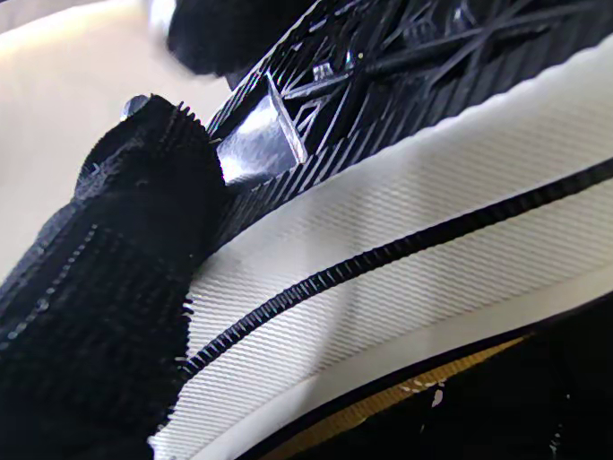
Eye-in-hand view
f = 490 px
Q1. How much distance lies between the surface at <26, 185> and the surface at <51, 130>, point to point?
A. 3.7 inches
B. 2.0 inches
A1. A

Q2. whats closer to the camera the surface at <223, 51> or the surface at <41, 113>
A. the surface at <41, 113>
B. the surface at <223, 51>
A2. B

Q3. Distance of the surface at <63, 56> from the lens?
A. 16.1 inches
B. 31.3 inches
C. 8.2 inches
A3. B

Q4. Which is closer: the surface at <228, 56>, the surface at <26, 185>?
A. the surface at <228, 56>
B. the surface at <26, 185>
A4. A

Q5. Report the depth value at the surface at <51, 130>.
A. 28.7 inches
B. 17.0 inches
A5. A

Q6. Q: distance between the surface at <223, 51> and the surface at <63, 56>?
A. 18.0 inches
B. 53.9 inches
C. 31.2 inches
A6. C

